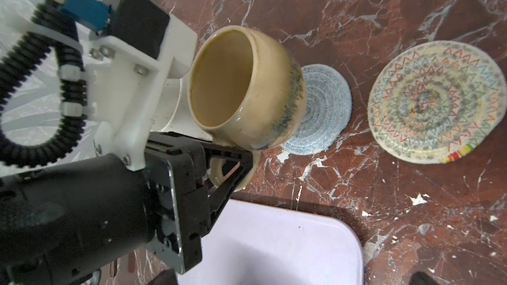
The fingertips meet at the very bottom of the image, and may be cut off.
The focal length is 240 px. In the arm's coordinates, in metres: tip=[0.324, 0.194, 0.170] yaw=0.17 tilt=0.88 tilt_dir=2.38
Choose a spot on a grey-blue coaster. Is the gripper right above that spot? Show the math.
Grey-blue coaster: at (325, 118)
Spot straight below the gripper: (384, 232)
Offset right in the image ≈ -0.053 m
Offset up in the image ≈ 0.114 m
Image right, in the arm's axes = (cos(yaw), sin(yaw)) = (cos(0.17), sin(0.17)) = (0.986, 0.169)
Image up, in the arm's axes = (-sin(yaw), cos(yaw)) = (-0.169, 0.986)
Move = offset right × image right + offset up × image up = -0.053 × (0.986, 0.169) + 0.114 × (-0.169, 0.986) = (-0.072, 0.103) m
Target = tip + move = (0.324, 0.194) + (-0.072, 0.103) = (0.252, 0.297) m
Length of the move = √((-0.072)² + 0.103²) = 0.126 m
Lined up (within 0.02 m)? 0.126 ≥ 0.02, so no
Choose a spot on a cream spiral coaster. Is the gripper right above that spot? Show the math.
Cream spiral coaster: at (437, 101)
Spot straight below the gripper: (384, 232)
Offset right in the image ≈ 0.056 m
Offset up in the image ≈ 0.107 m
Image right, in the arm's axes = (cos(yaw), sin(yaw)) = (cos(0.17), sin(0.17)) = (0.986, 0.169)
Image up, in the arm's axes = (-sin(yaw), cos(yaw)) = (-0.169, 0.986)
Move = offset right × image right + offset up × image up = 0.056 × (0.986, 0.169) + 0.107 × (-0.169, 0.986) = (0.037, 0.115) m
Target = tip + move = (0.324, 0.194) + (0.037, 0.115) = (0.361, 0.309) m
Length of the move = √(0.037² + 0.115²) = 0.121 m
Lined up (within 0.02 m)? 0.121 ≥ 0.02, so no
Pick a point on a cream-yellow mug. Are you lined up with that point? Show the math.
Cream-yellow mug: at (250, 93)
Spot straight below the gripper: (384, 232)
Offset right in the image ≈ -0.056 m
Offset up in the image ≈ 0.101 m
Image right, in the arm's axes = (cos(yaw), sin(yaw)) = (cos(0.17), sin(0.17)) = (0.986, 0.169)
Image up, in the arm's axes = (-sin(yaw), cos(yaw)) = (-0.169, 0.986)
Move = offset right × image right + offset up × image up = -0.056 × (0.986, 0.169) + 0.101 × (-0.169, 0.986) = (-0.072, 0.090) m
Target = tip + move = (0.324, 0.194) + (-0.072, 0.090) = (0.252, 0.284) m
Length of the move = √((-0.072)² + 0.090²) = 0.115 m
Lined up (within 0.02 m)? 0.115 ≥ 0.02, so no
